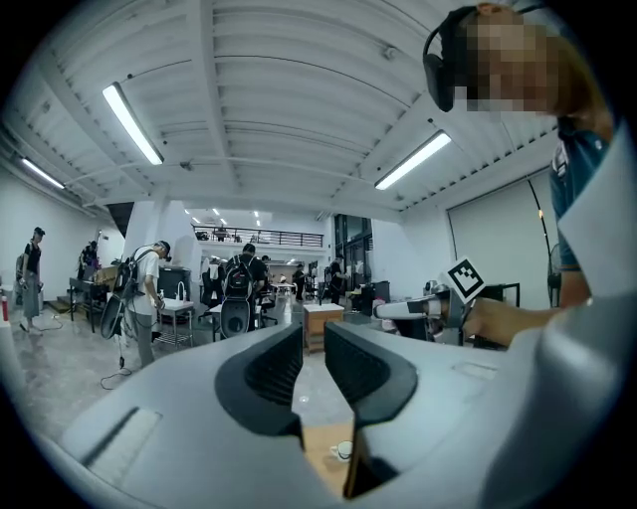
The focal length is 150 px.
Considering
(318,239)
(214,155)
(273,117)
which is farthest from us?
(318,239)

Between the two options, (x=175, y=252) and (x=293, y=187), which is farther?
(x=175, y=252)

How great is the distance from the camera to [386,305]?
235 mm

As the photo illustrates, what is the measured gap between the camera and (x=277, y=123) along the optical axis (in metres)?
1.339

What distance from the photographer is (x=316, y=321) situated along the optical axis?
2264 millimetres

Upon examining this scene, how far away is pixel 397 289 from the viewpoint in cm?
371.7

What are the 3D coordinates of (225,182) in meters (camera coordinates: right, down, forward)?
(-1.622, -1.290, 2.304)

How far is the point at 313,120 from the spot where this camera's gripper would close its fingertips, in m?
1.946

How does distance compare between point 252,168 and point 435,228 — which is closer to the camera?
point 252,168

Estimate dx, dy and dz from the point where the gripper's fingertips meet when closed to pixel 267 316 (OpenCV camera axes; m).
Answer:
(-1.030, 1.263, 2.825)

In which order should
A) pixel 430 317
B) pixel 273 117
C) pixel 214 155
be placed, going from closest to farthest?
1. pixel 430 317
2. pixel 273 117
3. pixel 214 155

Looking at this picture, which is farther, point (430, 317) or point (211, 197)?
point (211, 197)

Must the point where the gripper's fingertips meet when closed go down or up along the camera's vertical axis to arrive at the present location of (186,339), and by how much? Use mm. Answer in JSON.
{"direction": "down", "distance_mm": 1405}

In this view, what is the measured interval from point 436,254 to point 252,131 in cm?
391.2

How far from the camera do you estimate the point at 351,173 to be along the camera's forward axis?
225.2 cm

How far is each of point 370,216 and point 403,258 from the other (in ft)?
4.810

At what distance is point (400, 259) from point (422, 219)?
1198mm

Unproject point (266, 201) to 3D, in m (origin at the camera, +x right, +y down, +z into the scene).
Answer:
(-0.939, -1.002, 2.672)

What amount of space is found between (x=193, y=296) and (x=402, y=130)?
461.6 cm

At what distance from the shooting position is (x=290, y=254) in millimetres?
5039

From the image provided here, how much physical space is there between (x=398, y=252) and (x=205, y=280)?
4.611 m

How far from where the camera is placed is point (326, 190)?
276.2 centimetres

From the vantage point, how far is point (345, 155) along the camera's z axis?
187.0cm

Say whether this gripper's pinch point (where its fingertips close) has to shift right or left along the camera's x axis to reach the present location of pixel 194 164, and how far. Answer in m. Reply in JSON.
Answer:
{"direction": "left", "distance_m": 1.874}

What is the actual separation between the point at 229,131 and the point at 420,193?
139.42 inches

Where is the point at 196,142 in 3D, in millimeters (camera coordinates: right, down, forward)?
(-1547, -1451, 1362)

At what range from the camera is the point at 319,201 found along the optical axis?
2.899 metres
